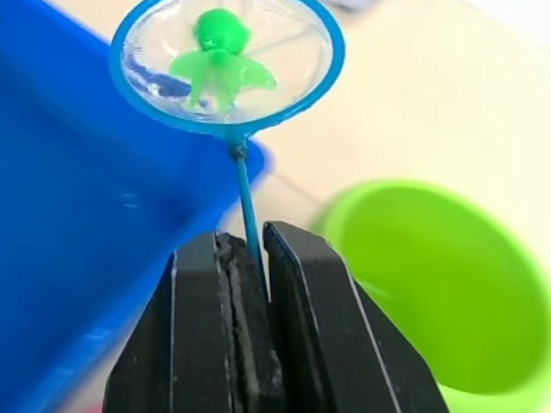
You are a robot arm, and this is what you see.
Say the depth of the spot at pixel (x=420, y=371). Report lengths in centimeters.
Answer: 6.4 centimeters
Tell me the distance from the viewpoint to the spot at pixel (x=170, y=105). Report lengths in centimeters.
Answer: 16.4 centimeters
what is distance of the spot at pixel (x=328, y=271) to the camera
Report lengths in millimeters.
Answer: 73 millimeters
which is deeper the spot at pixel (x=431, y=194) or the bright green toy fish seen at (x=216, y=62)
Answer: The spot at pixel (x=431, y=194)
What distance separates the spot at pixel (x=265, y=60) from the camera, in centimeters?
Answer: 17.2 centimeters
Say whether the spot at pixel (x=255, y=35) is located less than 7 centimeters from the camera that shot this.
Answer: No
